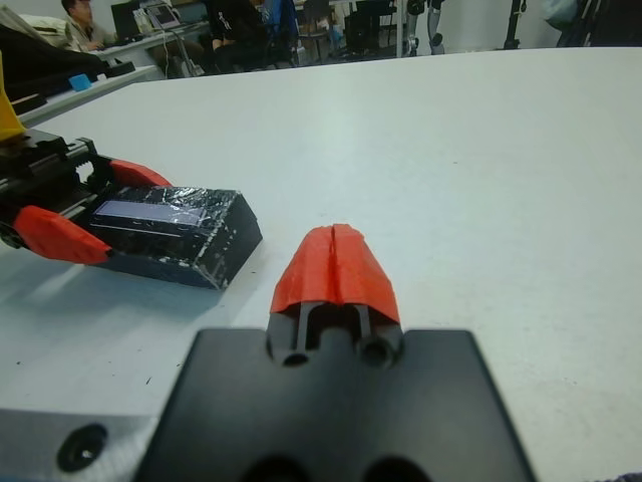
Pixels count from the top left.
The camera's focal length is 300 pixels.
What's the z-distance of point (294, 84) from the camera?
Measured from the camera, point (294, 84) is 45.7 centimeters away.
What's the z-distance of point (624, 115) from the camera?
Measured from the camera, point (624, 115) is 24.2 centimeters away.
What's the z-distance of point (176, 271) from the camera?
Measured from the camera, point (176, 271) is 16.7 centimeters away.
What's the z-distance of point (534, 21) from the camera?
Measured from the camera, point (534, 21) is 173.8 centimeters away.
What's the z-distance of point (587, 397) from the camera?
Measured from the camera, point (587, 397) is 10.4 centimeters away.
